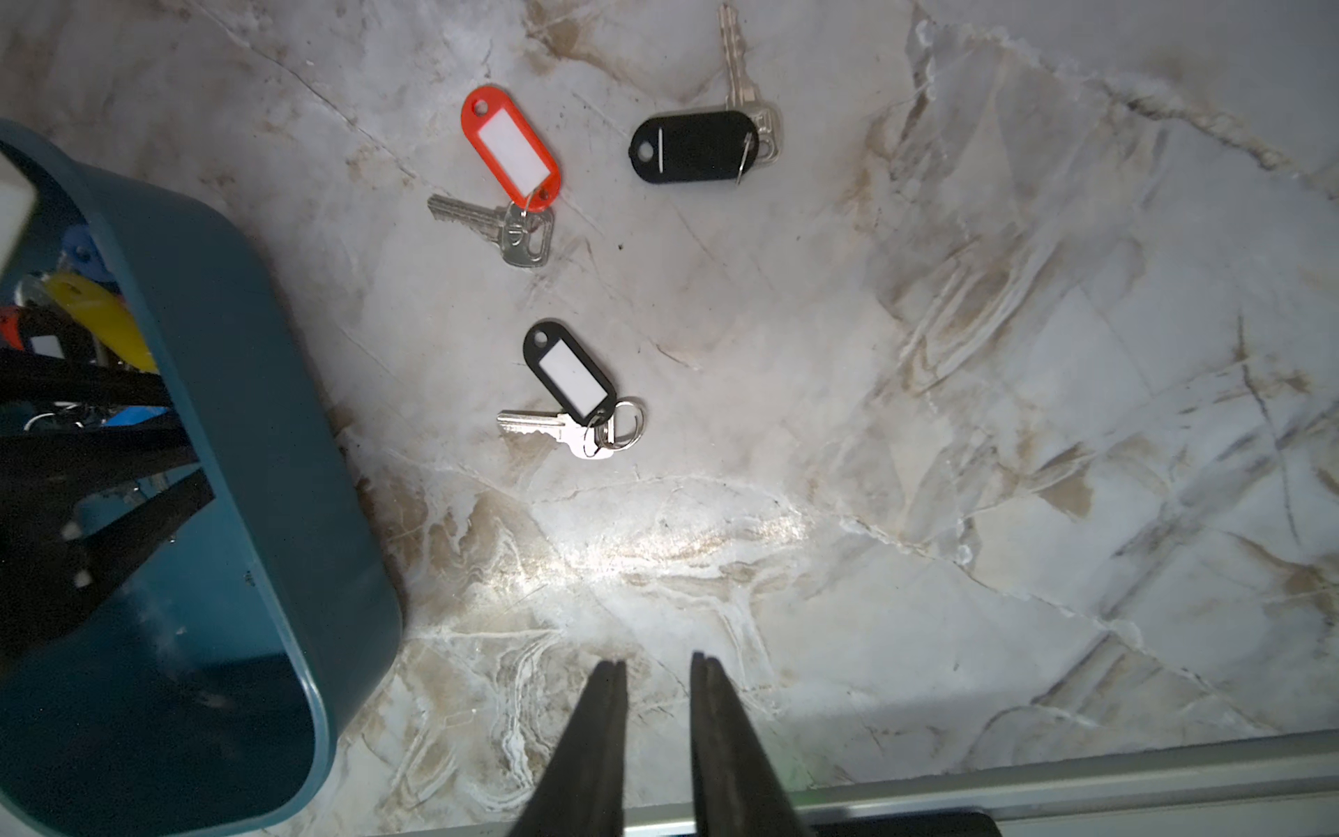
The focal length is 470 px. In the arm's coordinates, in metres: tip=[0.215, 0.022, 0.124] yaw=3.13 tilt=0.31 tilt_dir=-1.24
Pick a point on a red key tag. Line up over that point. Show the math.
Red key tag: pixel (495, 126)
Going straight down, the gripper lands at: (691, 493)
Offset right in the image ~ -0.079 m
Offset up in the image ~ 0.139 m
Image right, in the arm's axes = (cos(yaw), sin(yaw)) = (cos(3.13), sin(3.13)) = (-1.000, 0.012)
Image up, in the arm's axes = (-sin(yaw), cos(yaw)) = (-0.012, -1.000)
Move = offset right * image right + offset up * image up = -0.079 * (-1.000, 0.012) + 0.139 * (-0.012, -1.000) = (0.077, -0.140) m
Target = tip + move = (0.215, 0.022) + (0.077, -0.140) = (0.292, -0.118) m
Distance to move = sqrt(0.077**2 + (-0.140)**2) = 0.160 m
Already lined up (within 0.02 m)? 0.160 >= 0.02, so no
